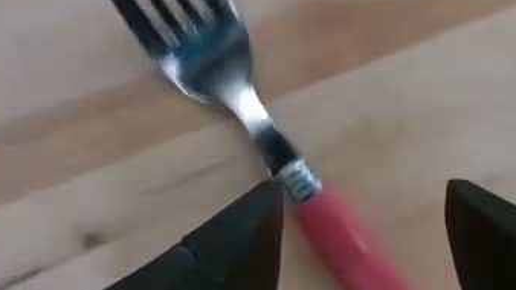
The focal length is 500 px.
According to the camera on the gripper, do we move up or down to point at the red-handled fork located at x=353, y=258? Down
